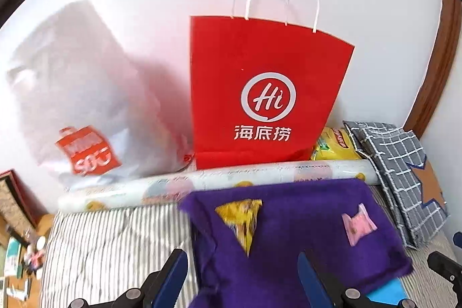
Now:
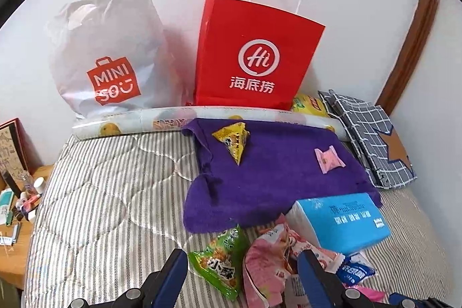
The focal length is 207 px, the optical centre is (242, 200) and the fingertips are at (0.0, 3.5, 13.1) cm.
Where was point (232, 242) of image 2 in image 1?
out of view
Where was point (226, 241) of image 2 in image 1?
out of view
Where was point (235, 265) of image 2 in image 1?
out of view
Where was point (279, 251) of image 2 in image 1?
out of view
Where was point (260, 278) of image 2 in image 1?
out of view
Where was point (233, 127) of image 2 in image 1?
[238, 213]
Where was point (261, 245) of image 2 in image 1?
out of view
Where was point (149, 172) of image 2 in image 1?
[144, 268]
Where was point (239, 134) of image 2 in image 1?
[246, 221]
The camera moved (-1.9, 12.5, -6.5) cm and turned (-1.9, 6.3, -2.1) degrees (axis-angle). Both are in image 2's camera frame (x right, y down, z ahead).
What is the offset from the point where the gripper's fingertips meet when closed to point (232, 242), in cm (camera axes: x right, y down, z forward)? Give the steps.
Same point in image 1: out of view, so can't triangulate
Depth by eye ~ 20.6 cm
Right of the camera ~ -1.1 cm
Down from the camera ~ 4.3 cm
Offset = (right, down, depth) - fingertips = (-1.1, 4.3, 20.6) - (0.0, 3.5, 13.1) = (-1.1, 0.8, 7.5) cm
Would the fingertips close on that exact spot? no
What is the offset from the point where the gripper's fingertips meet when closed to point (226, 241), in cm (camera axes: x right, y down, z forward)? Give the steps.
Same point in image 1: out of view, so can't triangulate
Depth by eye ~ 20.8 cm
Right of the camera = (x - centre x) * depth / focal length = (226 - 242) * 20.8 / 207 = -1.6 cm
Down from the camera = (y - centre y) * depth / focal length = (241 - 200) * 20.8 / 207 = 4.1 cm
Offset = (right, down, depth) - fingertips = (-1.6, 4.1, 20.8) - (0.0, 3.5, 13.1) = (-1.6, 0.6, 7.7) cm
Would the fingertips close on that exact spot? no
